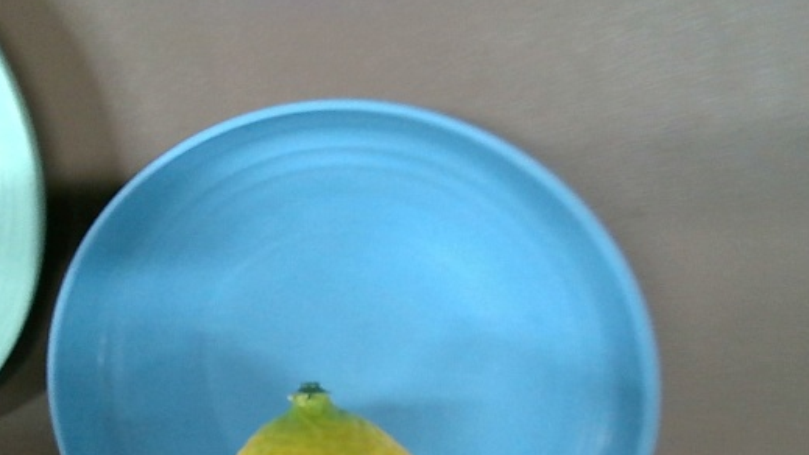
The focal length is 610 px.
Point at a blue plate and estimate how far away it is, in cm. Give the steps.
Position in the image: (374, 250)
Edge pixels: (55, 311), (655, 349)
Size in pixels = sqrt((655 - 55)^2 + (349 - 311)^2) = 601 px
Actual size ≈ 20.4 cm
Depth = focal length * actual size / size in pixels = 610 * 20.4 / 601 = 20.7 cm
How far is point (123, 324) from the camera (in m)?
0.216
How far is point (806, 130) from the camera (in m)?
0.194
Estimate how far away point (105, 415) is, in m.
0.221
